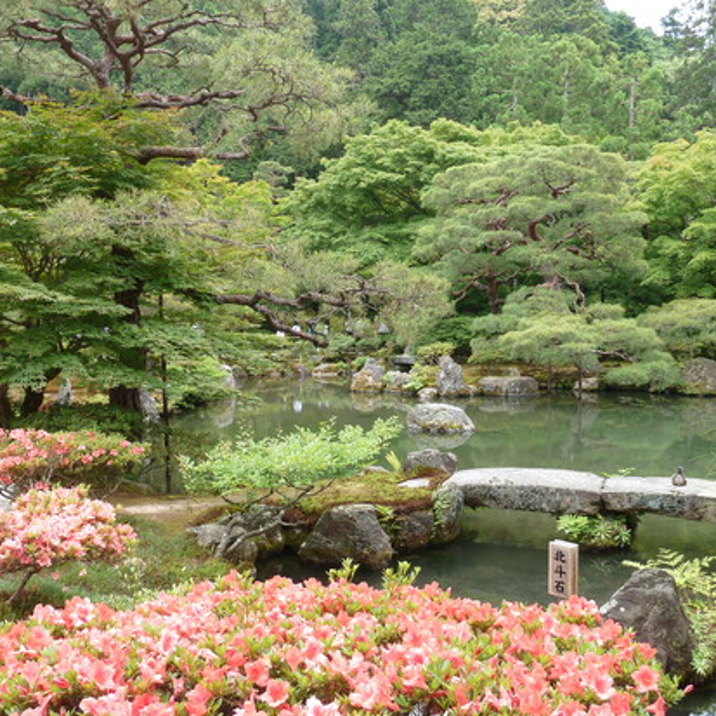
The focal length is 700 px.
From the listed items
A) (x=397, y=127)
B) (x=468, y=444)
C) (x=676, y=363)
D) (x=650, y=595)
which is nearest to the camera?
(x=650, y=595)

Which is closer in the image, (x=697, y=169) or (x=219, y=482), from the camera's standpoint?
(x=219, y=482)

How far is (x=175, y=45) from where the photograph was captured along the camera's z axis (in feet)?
23.0

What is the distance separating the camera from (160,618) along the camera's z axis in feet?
6.18

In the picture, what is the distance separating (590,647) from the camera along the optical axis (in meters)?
1.72

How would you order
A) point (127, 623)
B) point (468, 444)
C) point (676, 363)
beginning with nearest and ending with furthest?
point (127, 623), point (468, 444), point (676, 363)

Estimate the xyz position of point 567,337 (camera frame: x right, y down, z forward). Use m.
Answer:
(3.45, -0.34, 11.64)

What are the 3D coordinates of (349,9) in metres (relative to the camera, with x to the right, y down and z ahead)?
(-0.10, -3.98, 8.07)

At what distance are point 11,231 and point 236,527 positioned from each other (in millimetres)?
2380

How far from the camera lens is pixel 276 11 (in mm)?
6235

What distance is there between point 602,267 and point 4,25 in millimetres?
10607

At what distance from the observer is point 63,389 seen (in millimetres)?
6685

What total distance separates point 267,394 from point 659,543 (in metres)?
8.81

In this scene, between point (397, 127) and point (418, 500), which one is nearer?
point (418, 500)

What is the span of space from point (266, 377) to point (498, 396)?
4975 mm

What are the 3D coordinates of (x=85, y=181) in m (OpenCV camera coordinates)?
(-1.83, -1.18, 4.63)

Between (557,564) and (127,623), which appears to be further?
(557,564)

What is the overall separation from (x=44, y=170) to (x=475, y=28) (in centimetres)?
1154

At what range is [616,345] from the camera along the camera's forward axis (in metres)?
11.9

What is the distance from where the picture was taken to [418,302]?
5.57 m

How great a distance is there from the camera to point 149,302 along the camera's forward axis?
5.49 metres

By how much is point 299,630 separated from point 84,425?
3.52 meters

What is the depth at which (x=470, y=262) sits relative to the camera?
43.3 feet
